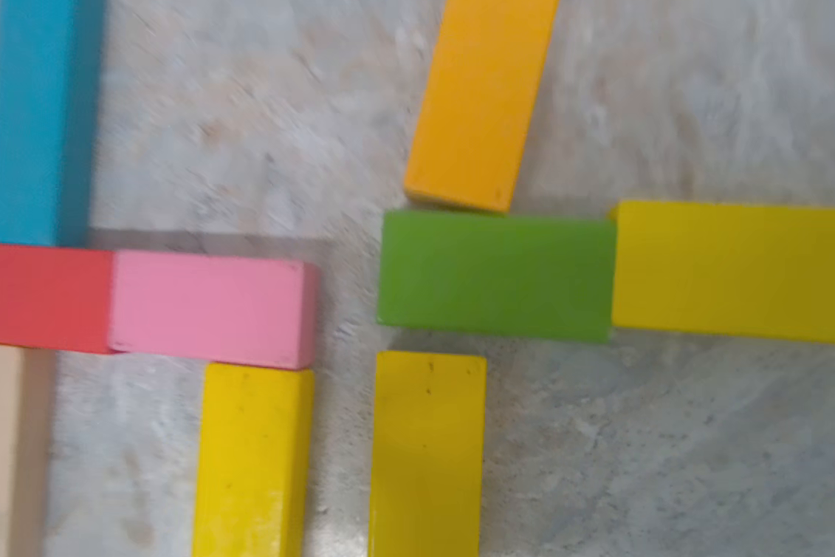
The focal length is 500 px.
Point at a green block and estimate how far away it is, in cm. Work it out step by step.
Position in the image: (515, 277)
Edges: (380, 269), (612, 282)
Size in the image = √((612 − 380)² + (282 − 269)²) = 232 px
Actual size ≈ 6.0 cm
Distance from the camera = focal length × actual size ÷ size in the image = 500 × 6.0 ÷ 232 = 12.9 cm
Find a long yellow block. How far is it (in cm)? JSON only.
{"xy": [751, 270], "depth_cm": 12.0}
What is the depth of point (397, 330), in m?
0.150
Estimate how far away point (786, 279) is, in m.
0.118
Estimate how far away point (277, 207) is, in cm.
15.7
